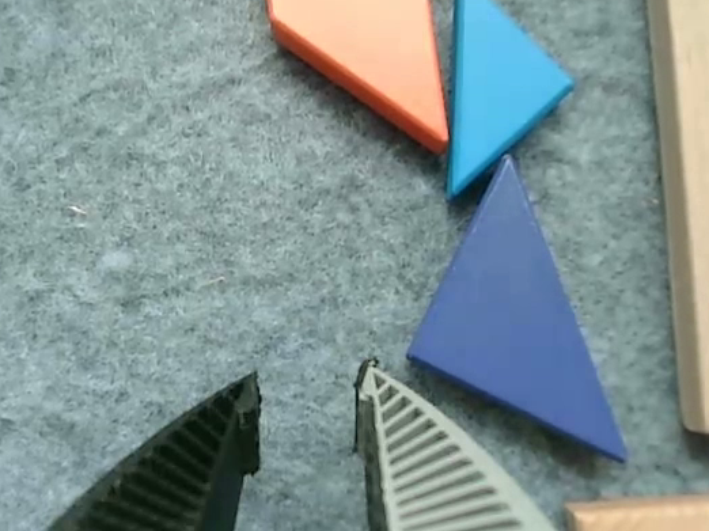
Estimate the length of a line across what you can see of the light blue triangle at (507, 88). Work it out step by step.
Physical size ≈ 2.4 cm
Endpoints: (450, 87), (569, 91)
Apparent size = √((569 − 450)² + (91 − 87)²) = 119 px
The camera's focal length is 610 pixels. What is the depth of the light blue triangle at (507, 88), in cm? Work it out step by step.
Distance = focal length × physical size ÷ apparent size = 610 × 2.4 ÷ 119 = 12.3 cm
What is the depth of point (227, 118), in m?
0.15
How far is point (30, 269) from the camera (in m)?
0.15
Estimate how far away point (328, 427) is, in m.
0.14
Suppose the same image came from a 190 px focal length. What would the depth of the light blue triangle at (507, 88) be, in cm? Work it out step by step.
Distance = focal length × physical size ÷ apparent size = 190 × 2.4 ÷ 119 = 3.8 cm
